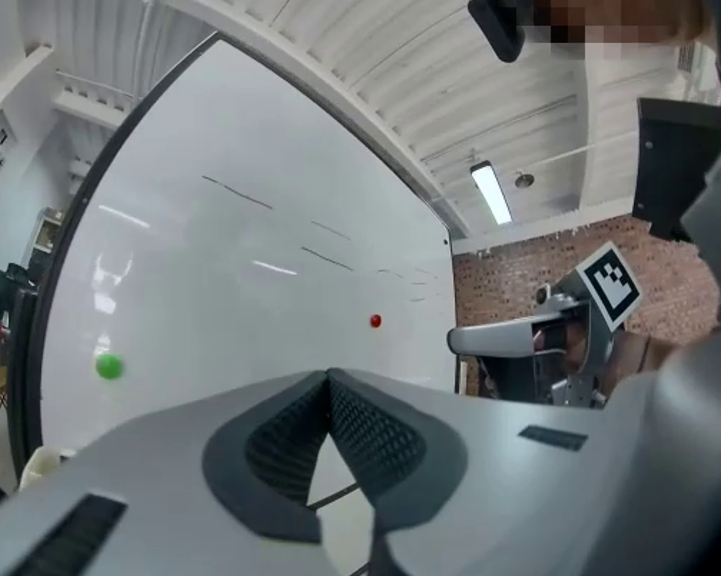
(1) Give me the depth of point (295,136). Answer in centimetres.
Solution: 41.0
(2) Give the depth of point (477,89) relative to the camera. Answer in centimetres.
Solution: 138.2
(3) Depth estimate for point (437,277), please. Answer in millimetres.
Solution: 970
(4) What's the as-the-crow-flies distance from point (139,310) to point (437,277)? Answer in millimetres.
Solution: 1000
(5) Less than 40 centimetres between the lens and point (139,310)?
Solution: Yes
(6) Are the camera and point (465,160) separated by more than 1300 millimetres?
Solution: Yes
